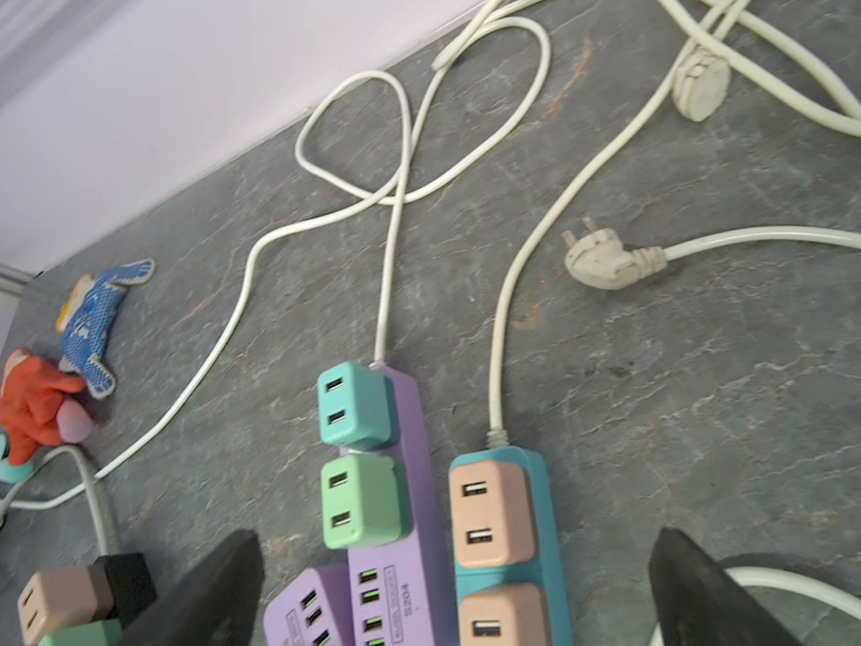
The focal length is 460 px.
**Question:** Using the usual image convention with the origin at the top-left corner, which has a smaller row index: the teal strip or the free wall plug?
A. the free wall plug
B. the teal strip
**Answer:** A.

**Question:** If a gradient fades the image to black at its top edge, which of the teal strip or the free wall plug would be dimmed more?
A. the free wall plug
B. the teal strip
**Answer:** A.

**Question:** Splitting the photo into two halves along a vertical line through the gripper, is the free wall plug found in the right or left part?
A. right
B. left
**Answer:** A.

